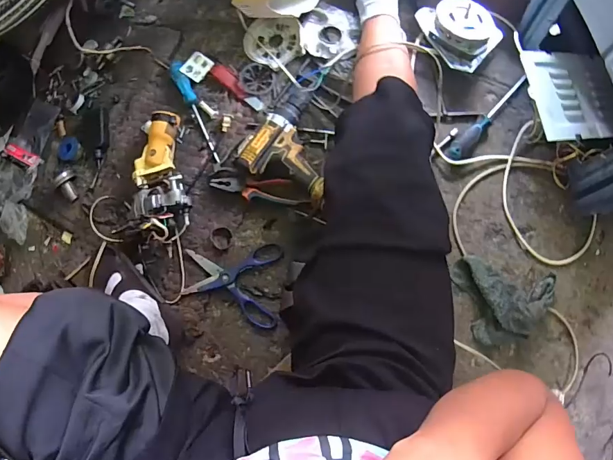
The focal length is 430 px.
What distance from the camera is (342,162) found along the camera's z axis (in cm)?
55.8

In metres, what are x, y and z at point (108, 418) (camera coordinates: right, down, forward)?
(-0.189, 0.174, 0.347)

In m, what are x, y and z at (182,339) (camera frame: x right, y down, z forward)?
(-0.227, 0.198, 0.744)

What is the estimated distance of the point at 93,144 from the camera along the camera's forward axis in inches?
30.98

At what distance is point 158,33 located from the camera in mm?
834

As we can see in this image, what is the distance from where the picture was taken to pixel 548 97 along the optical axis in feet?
2.14

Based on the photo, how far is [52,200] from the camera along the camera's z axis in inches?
31.68

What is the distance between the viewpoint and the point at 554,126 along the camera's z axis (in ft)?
2.12

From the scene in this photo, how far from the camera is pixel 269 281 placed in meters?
0.76

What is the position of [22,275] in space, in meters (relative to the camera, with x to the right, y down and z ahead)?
(-0.633, 0.079, 0.806)

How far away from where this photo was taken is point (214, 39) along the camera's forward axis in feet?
2.73

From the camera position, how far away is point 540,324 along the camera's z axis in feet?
2.32
